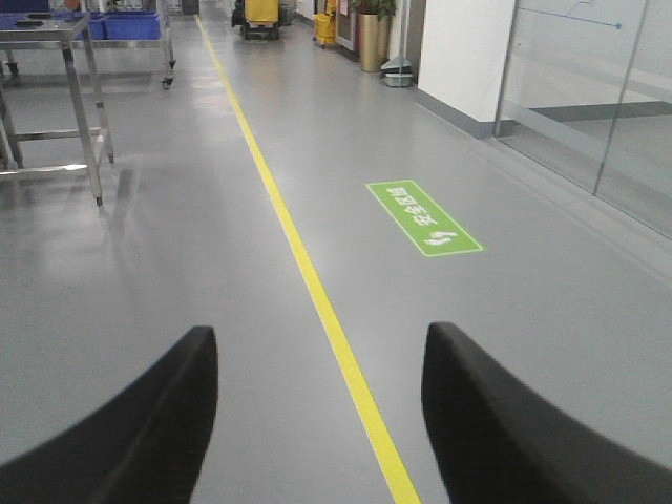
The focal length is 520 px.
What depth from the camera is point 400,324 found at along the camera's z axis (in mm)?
1687

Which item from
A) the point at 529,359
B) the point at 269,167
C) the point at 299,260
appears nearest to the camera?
the point at 529,359

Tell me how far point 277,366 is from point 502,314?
0.787m

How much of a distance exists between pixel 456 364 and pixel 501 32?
348.7cm

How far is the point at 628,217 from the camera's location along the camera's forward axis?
2.485 m

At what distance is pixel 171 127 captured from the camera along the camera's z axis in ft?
11.468

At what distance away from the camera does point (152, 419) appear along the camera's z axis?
7.8 centimetres

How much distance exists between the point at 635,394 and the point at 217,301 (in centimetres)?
128.3

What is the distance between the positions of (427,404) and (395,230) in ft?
7.116

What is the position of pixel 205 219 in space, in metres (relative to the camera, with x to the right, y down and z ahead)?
(-0.531, -0.041, 2.310)

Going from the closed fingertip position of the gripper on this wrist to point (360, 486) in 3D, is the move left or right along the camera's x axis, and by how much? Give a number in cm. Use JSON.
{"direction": "right", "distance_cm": 8.1}

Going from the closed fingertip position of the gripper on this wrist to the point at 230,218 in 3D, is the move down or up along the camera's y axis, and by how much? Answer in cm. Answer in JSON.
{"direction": "up", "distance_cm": 7.6}

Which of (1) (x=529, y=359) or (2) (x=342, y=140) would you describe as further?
(2) (x=342, y=140)

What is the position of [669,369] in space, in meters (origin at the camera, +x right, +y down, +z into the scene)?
(1.022, 0.415, 1.547)

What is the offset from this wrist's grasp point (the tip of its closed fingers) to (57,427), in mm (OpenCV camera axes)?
(-662, 462, 1172)

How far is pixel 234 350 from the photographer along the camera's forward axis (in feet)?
5.102

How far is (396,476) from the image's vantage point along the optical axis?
1.199 metres

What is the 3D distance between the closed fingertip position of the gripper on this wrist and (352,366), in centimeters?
144.2

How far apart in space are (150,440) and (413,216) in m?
2.371

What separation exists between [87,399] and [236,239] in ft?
3.006

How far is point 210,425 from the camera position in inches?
4.35

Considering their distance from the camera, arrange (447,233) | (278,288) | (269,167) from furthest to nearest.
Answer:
(269,167)
(447,233)
(278,288)

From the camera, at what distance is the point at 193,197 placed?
8.251 feet

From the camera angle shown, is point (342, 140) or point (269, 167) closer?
point (269, 167)

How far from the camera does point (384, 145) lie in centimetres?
330.1

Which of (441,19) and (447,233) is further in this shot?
(441,19)

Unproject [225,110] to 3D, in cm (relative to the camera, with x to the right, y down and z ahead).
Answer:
(-74.6, -89.1, 390.0)
